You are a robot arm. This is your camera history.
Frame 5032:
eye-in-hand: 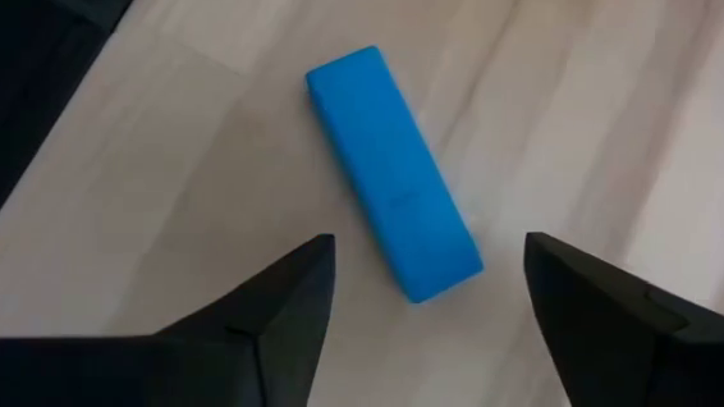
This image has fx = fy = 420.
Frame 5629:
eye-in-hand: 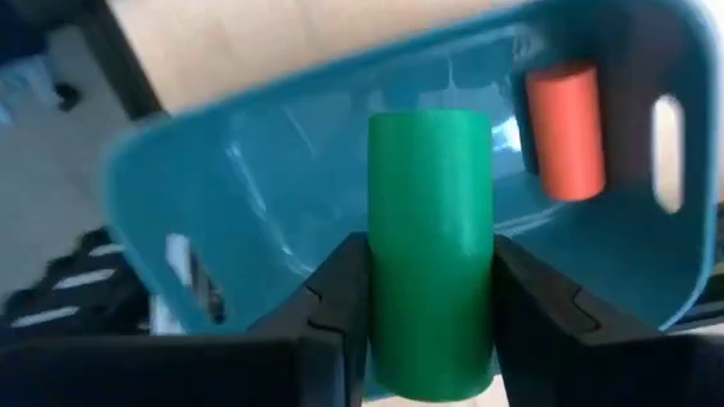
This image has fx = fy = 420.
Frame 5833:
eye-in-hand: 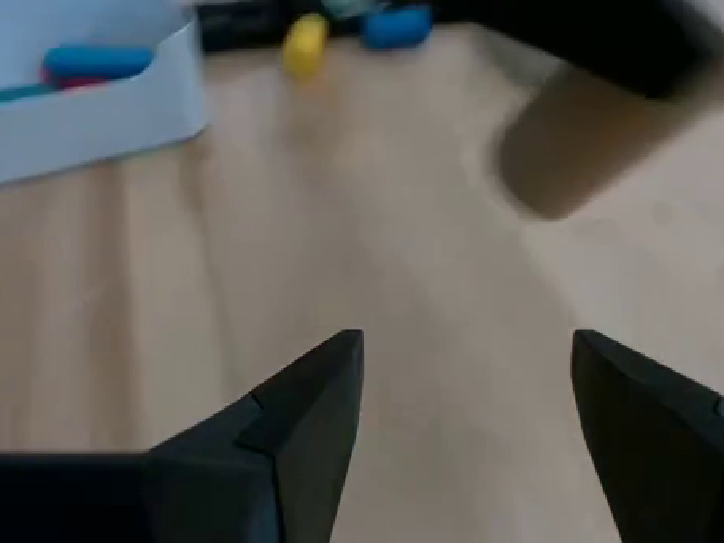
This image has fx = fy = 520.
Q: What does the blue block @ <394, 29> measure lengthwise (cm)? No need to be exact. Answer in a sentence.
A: The length of the blue block @ <394, 29> is about 7 cm.
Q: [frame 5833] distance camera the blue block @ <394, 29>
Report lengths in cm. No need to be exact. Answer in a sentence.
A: The z-distance from the camera to the blue block @ <394, 29> is 49 cm.
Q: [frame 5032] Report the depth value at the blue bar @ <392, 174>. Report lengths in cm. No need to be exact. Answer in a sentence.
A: The distance from the camera to the blue bar @ <392, 174> is 12 cm.
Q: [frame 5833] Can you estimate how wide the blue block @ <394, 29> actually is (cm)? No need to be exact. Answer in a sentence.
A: A grasp on the blue block @ <394, 29> requires a jaw opening of about 4 cm.
